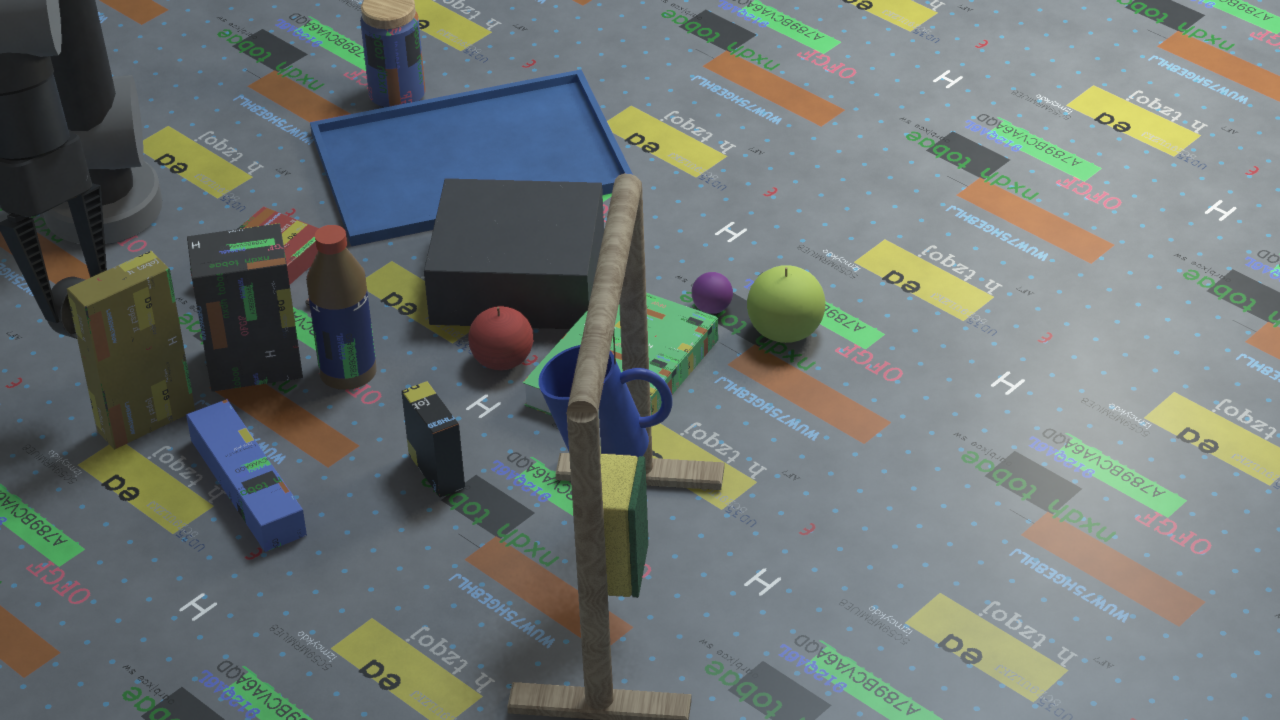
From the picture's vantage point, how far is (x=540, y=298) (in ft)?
9.40

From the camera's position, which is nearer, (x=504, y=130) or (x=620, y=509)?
(x=620, y=509)

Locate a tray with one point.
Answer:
(462, 141)

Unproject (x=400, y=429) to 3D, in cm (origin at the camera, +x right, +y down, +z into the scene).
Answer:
(-23.6, 6.8, 278.4)

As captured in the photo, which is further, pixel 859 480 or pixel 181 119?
pixel 181 119

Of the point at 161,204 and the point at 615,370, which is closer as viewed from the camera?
the point at 615,370

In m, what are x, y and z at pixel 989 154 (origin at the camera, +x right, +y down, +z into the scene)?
(0.383, -0.225, 3.093)

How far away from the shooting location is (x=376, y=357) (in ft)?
9.41

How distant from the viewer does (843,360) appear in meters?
2.84

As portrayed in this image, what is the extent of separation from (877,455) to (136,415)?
725 millimetres

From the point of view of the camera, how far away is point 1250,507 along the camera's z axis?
104.89 inches

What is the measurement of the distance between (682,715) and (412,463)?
431 millimetres

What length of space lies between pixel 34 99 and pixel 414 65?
63.3 cm

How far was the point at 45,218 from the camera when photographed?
3.04 metres

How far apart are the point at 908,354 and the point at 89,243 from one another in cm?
81.7

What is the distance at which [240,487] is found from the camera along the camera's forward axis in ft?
8.78

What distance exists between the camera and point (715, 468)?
106.69 inches

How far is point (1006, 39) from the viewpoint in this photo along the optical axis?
325.8 centimetres
